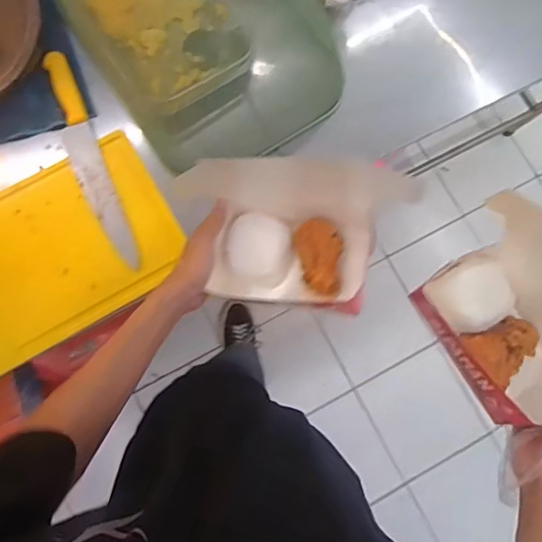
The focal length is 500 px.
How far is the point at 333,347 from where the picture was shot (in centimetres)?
161.4

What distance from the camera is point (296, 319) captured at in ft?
5.28

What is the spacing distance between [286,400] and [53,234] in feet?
3.51

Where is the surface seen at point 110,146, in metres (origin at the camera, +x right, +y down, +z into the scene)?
(-0.252, -0.195, 0.748)

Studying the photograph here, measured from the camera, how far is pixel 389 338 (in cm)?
159.3

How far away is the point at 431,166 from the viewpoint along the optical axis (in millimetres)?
1679

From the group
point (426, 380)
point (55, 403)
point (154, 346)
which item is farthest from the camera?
point (426, 380)

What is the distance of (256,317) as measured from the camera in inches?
62.71

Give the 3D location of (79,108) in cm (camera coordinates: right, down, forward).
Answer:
(-30.8, -26.2, 75.5)

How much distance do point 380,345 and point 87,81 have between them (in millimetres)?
1177

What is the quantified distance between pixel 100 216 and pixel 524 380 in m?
0.60

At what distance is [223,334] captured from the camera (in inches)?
61.48

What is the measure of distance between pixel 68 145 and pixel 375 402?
1.24 m

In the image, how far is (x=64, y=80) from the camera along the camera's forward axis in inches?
29.00

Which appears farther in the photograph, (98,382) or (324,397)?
(324,397)

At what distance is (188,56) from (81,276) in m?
0.39

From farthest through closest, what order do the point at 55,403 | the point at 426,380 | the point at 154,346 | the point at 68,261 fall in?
the point at 426,380 > the point at 68,261 > the point at 154,346 > the point at 55,403

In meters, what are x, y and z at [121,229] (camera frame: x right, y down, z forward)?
(-0.227, -0.063, 0.732)

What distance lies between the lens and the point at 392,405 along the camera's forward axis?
161.5cm

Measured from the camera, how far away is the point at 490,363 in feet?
1.96

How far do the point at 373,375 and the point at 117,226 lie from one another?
1100 millimetres

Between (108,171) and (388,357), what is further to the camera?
(388,357)
